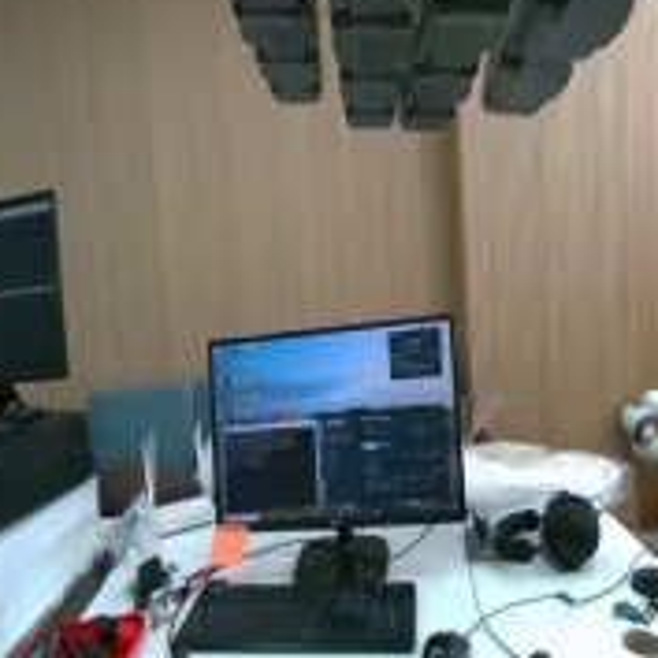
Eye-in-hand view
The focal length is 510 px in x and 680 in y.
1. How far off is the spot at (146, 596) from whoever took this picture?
The camera is 107.8 centimetres from the spot at (146, 596).
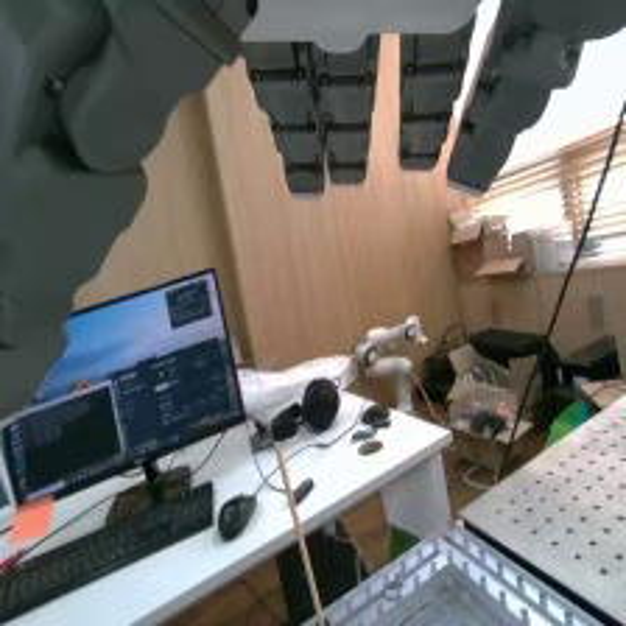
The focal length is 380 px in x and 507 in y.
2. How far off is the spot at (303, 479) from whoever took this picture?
The camera is 86.5 centimetres from the spot at (303, 479).
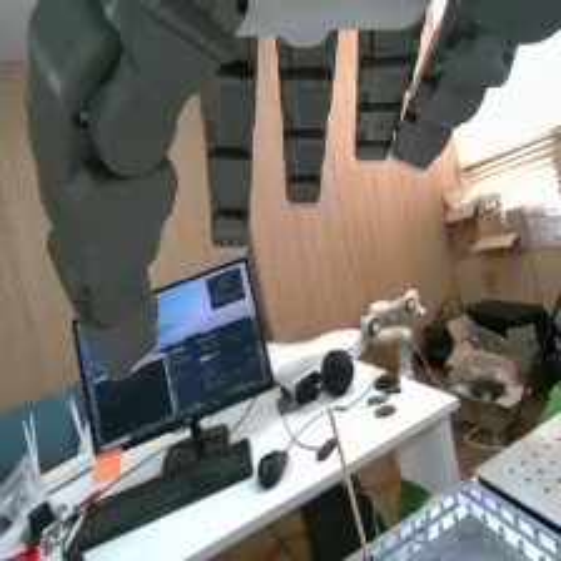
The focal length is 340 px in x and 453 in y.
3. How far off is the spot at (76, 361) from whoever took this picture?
The camera is 245.7 centimetres from the spot at (76, 361).
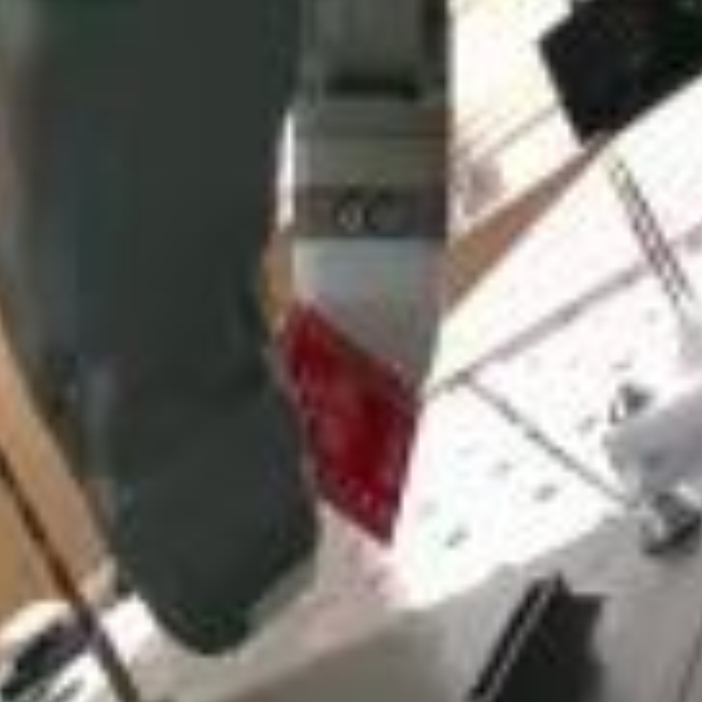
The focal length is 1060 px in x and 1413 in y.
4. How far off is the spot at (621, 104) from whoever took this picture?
The camera is 249.4 centimetres from the spot at (621, 104).
